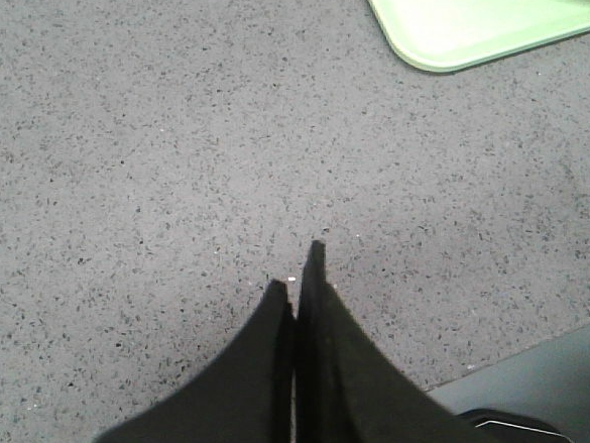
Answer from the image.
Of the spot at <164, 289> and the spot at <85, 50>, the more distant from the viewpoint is the spot at <85, 50>.
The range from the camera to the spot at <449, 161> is 11.6 in.
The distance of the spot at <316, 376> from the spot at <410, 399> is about 0.8 in.
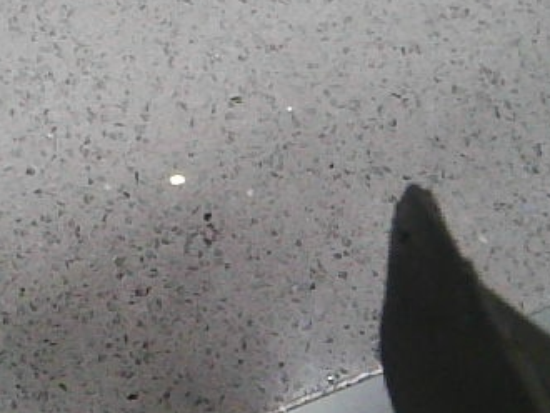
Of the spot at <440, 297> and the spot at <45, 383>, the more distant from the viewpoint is the spot at <45, 383>.
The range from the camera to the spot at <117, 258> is 10.1 in.
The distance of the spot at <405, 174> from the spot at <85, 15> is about 4.8 in.
